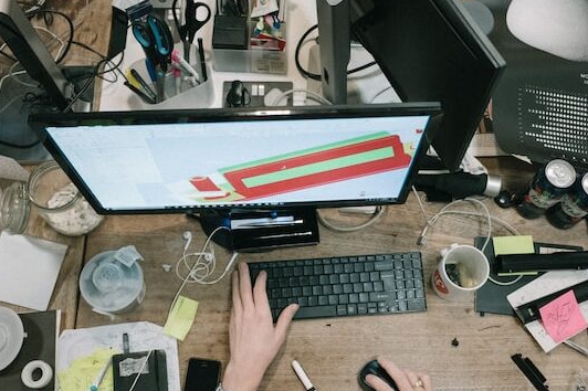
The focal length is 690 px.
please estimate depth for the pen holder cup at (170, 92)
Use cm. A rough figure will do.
It's 134 centimeters away.
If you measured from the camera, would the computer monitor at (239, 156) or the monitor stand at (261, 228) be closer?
Looks like the computer monitor.
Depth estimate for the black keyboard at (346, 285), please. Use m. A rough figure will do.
Its depth is about 1.26 meters.
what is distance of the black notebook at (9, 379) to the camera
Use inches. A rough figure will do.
Close to 47 inches.
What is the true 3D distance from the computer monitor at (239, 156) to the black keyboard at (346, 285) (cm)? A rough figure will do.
Just about 35 centimeters.
